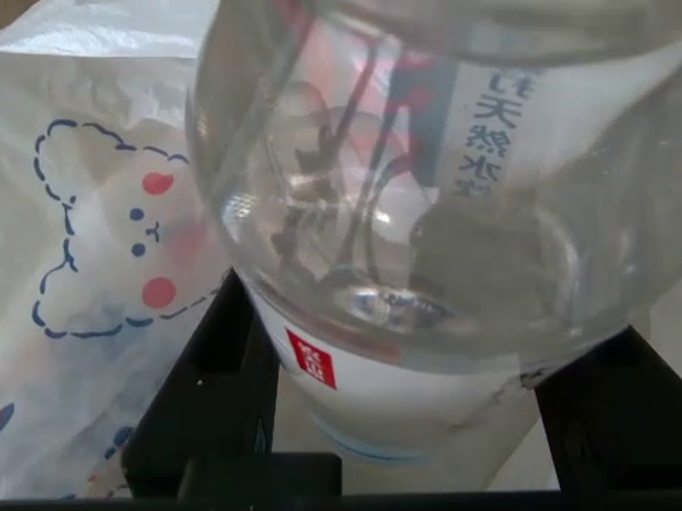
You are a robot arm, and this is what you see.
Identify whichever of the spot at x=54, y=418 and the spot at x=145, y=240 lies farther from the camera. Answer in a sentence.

Of the pair the spot at x=54, y=418 and the spot at x=145, y=240, the one farther out is the spot at x=145, y=240.

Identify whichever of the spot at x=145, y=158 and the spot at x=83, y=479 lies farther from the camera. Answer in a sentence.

Of the pair the spot at x=145, y=158 and the spot at x=83, y=479, the one farther out is the spot at x=145, y=158.

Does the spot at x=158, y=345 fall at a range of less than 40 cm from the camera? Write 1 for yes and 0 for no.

1

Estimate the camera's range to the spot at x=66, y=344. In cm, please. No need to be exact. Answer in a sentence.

The spot at x=66, y=344 lies at roughly 18 cm from the camera.

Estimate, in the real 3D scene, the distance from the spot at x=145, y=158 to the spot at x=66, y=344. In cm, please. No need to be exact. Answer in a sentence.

The vector from the spot at x=145, y=158 to the spot at x=66, y=344 has a length of 8 cm.

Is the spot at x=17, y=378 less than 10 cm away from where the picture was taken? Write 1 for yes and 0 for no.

0

